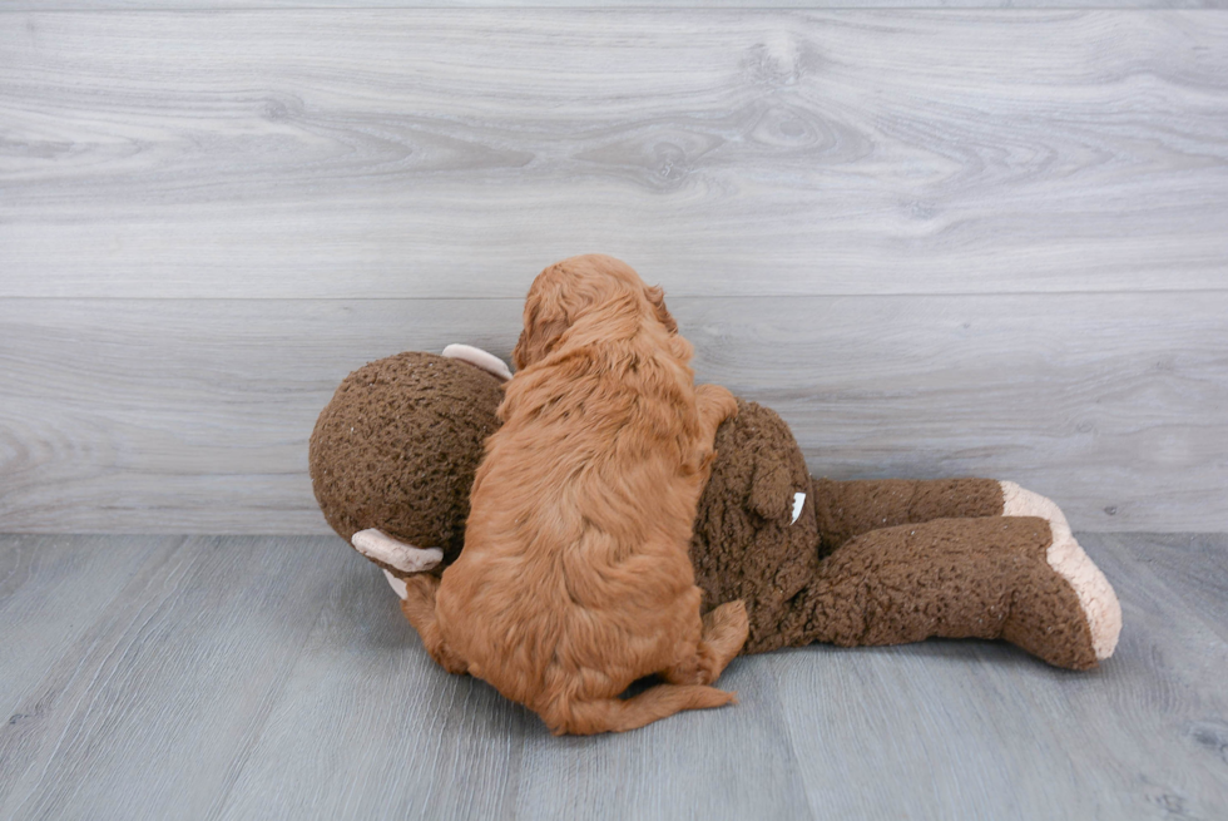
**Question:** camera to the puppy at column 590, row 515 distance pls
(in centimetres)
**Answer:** 60.1

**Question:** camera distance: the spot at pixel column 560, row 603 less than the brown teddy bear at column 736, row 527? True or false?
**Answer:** true

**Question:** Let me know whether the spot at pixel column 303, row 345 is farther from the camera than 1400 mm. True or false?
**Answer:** false

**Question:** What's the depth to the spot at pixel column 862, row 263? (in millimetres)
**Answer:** 792

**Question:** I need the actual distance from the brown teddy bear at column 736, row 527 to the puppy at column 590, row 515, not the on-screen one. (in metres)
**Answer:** 0.141

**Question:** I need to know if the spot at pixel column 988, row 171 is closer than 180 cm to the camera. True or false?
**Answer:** true

